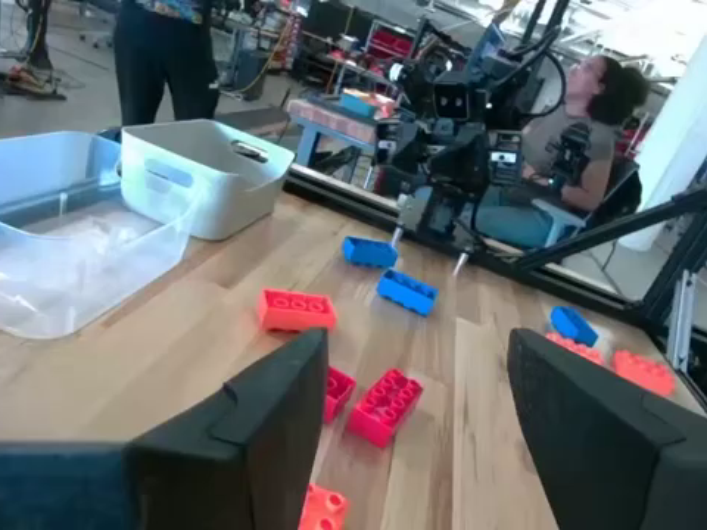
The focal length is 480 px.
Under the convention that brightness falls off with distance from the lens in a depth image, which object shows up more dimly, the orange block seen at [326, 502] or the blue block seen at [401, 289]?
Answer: The blue block.
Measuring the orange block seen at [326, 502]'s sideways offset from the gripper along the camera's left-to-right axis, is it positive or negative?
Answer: Negative.
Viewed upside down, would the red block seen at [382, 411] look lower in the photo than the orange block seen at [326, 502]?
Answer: Yes.
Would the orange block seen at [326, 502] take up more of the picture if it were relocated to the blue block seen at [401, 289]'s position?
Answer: No.
